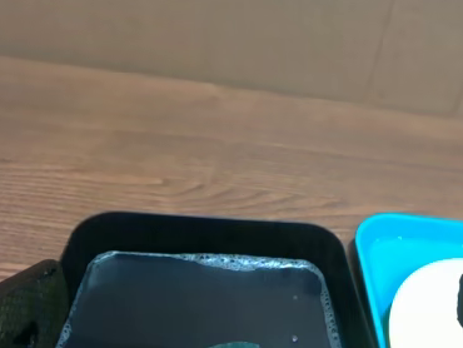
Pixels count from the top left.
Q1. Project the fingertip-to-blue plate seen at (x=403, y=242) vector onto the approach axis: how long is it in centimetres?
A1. I'd say 21.4cm.

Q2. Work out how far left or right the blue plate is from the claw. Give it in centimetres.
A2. Should be 12.4cm to the right.

